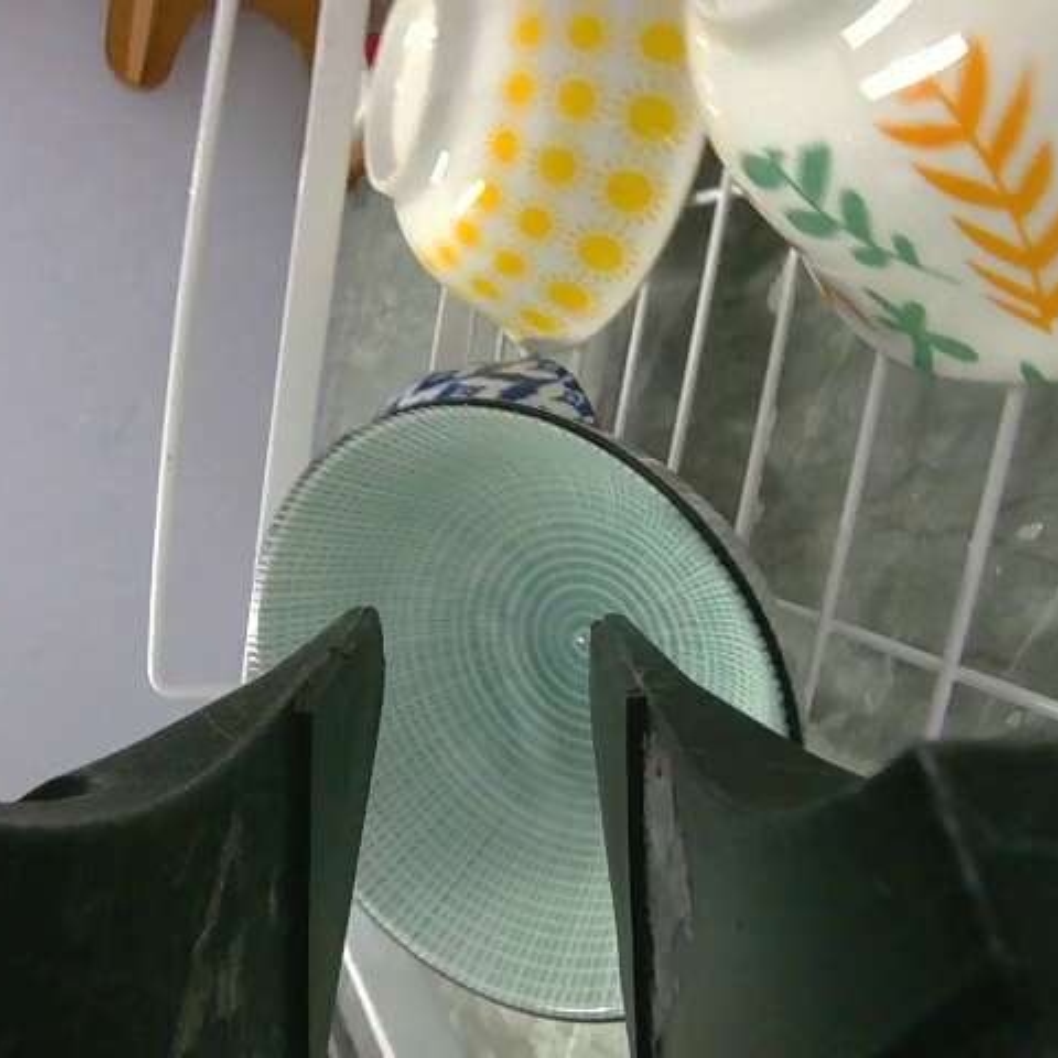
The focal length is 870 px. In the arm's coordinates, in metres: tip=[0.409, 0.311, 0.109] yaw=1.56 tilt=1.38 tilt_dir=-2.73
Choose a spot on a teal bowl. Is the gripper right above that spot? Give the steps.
Teal bowl: at (494, 527)
Where the gripper would land: (910, 644)
Error right in the picture ~ -0.025 m
Error up in the picture ~ 0.022 m
Picture right, in the arm's axes = (cos(yaw), sin(yaw)) = (cos(1.56), sin(1.56)) = (0.011, 1.000)
Picture up, in the arm's axes = (-sin(yaw), cos(yaw)) = (-1.000, 0.011)
Move = error right * picture right + error up * picture up = -0.025 * (0.011, 1.000) + 0.022 * (-1.000, 0.011) = (-0.022, -0.025) m
Target = tip + move = (0.409, 0.311) + (-0.022, -0.025) = (0.387, 0.286) m
Distance to move = sqrt((-0.022)**2 + (-0.025)**2) = 0.033 m
Lined up (within 0.02 m)? 0.033 >= 0.02, so no
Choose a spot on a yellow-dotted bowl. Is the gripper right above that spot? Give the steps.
Yellow-dotted bowl: at (534, 133)
Where the gripper would land: (910, 644)
Error right in the picture ~ -0.017 m
Error up in the picture ~ 0.113 m
Picture right, in the arm's axes = (cos(yaw), sin(yaw)) = (cos(1.56), sin(1.56)) = (0.011, 1.000)
Picture up, in the arm's axes = (-sin(yaw), cos(yaw)) = (-1.000, 0.011)
Move = error right * picture right + error up * picture up = -0.017 * (0.011, 1.000) + 0.113 * (-1.000, 0.011) = (-0.113, -0.016) m
Target = tip + move = (0.409, 0.311) + (-0.113, -0.016) = (0.296, 0.295) m
Distance to move = sqrt((-0.113)**2 + (-0.016)**2) = 0.114 m
Lined up (within 0.02 m)? 0.114 >= 0.02, so no
